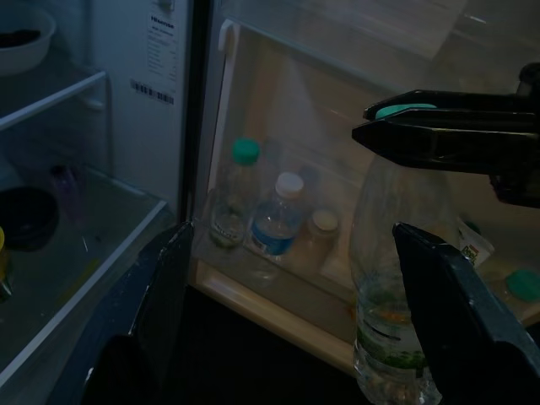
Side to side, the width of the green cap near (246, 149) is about 1.2 inches.
